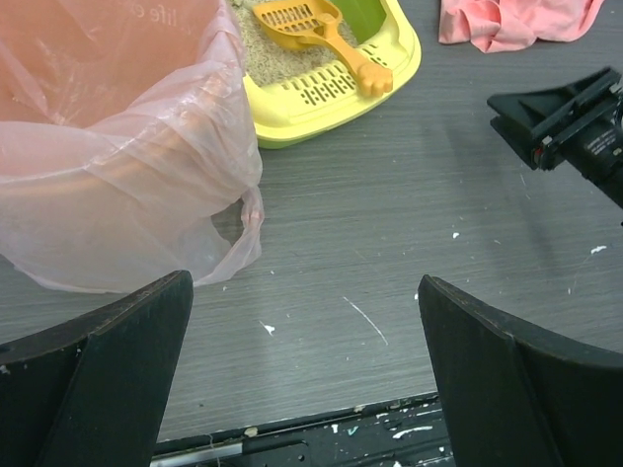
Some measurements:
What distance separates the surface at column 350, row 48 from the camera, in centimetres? About 45.6 cm.
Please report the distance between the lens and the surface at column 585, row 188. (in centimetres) About 59.8 cm.
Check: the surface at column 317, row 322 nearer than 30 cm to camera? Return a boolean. False
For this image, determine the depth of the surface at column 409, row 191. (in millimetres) About 531 mm.
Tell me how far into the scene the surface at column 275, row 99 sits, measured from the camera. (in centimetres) About 41.6 cm.
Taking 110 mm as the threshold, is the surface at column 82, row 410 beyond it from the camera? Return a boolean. False
